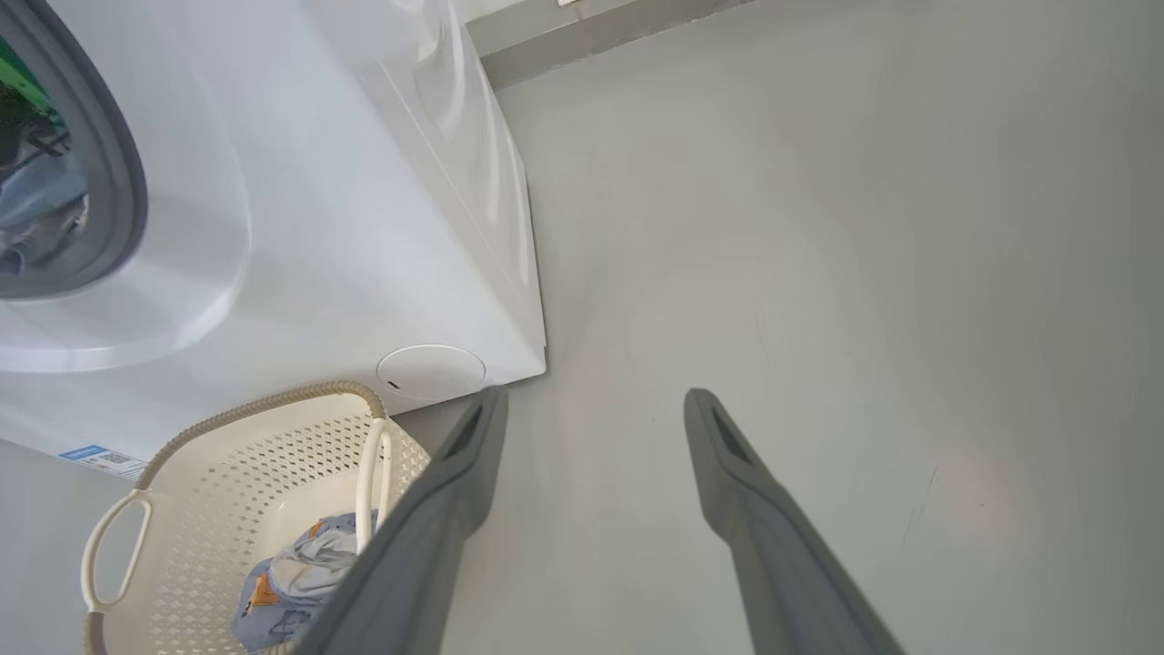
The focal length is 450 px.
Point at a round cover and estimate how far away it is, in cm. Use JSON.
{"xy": [430, 370], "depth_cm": 45.2}
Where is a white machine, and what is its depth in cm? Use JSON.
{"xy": [346, 181], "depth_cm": 27.3}
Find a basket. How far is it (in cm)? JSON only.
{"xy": [226, 473], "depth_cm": 46.2}
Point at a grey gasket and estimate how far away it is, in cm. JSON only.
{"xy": [126, 181], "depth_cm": 26.7}
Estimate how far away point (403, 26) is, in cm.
31.8
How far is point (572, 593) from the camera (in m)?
0.377
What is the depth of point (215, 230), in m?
0.303
